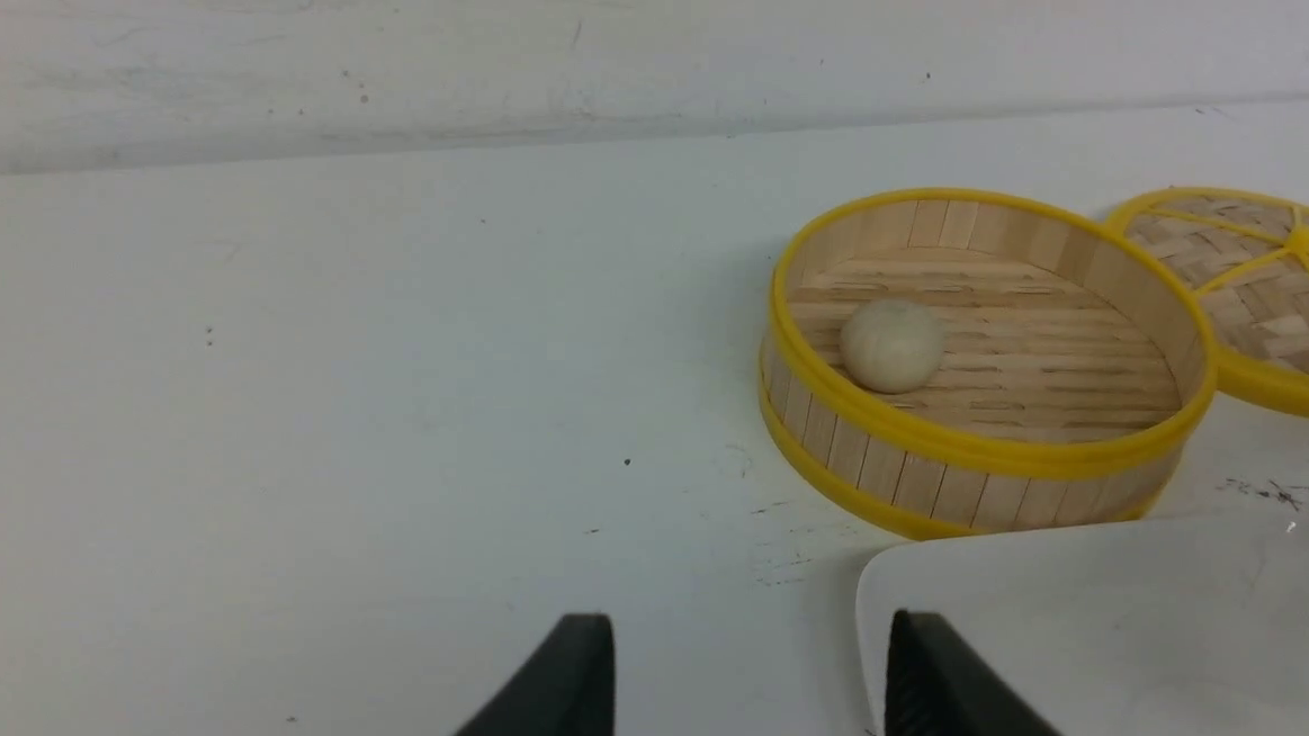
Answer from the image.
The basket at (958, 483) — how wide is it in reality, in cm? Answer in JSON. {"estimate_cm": 22.9}
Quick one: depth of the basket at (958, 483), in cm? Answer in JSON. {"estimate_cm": 45.6}
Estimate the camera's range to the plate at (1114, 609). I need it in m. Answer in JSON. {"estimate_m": 0.456}
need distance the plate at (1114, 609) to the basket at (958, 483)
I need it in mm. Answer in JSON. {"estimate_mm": 89}
